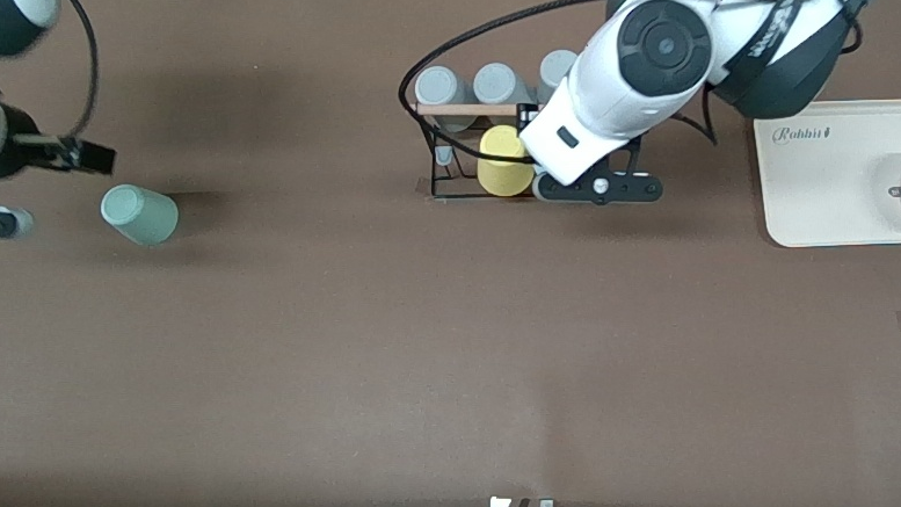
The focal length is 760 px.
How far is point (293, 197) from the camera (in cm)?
110.6
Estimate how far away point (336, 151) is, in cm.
113.2
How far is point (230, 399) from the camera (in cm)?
101.5
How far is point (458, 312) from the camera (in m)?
1.051
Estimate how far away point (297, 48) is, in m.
1.187
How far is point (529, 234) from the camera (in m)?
1.088
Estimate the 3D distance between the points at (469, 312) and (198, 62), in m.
0.580
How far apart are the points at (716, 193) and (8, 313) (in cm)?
101.4
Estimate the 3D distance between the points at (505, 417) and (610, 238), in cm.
28.5
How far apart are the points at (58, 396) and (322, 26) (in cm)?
63.9
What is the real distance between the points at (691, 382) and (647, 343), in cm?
7.6
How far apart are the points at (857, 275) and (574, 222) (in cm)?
40.6
